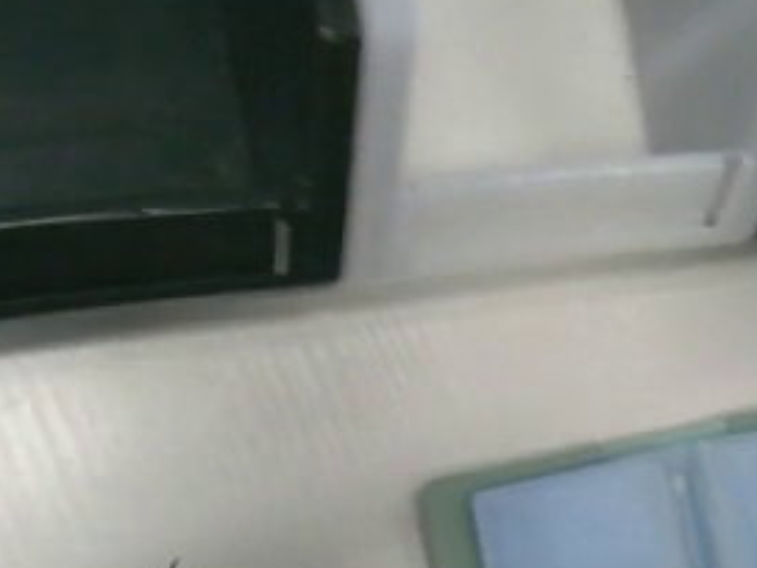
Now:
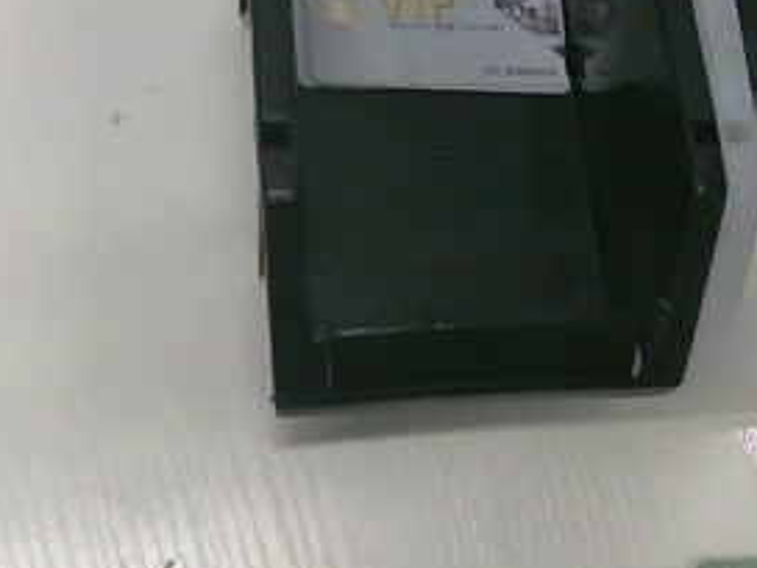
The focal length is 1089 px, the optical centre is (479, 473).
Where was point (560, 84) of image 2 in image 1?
out of view
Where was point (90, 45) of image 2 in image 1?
out of view
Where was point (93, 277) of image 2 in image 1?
out of view
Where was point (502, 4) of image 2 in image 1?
out of view
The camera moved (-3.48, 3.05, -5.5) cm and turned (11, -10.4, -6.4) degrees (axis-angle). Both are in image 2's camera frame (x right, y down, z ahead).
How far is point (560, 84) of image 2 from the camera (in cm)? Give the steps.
In image 1: out of view, so can't triangulate
Depth by eye ≈ 37.8 cm
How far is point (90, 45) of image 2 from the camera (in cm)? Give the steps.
In image 1: out of view, so can't triangulate
Depth by eye ≈ 34.8 cm
